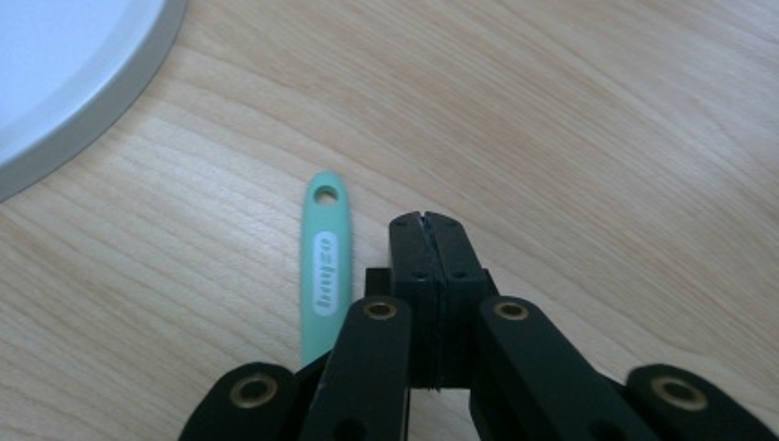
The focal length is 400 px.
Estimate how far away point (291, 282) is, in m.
0.12
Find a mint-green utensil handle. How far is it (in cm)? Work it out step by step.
Pixel: (326, 252)
Edge pixels: (300, 268), (351, 268)
Span in the image = 351 - 300 = 51 px
Actual span ~ 1.5 cm
Distance from the camera = focal length * actual span / span in the image = 400 * 1.5 / 51 = 11.8 cm
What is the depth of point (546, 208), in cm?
13.9
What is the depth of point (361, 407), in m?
0.05
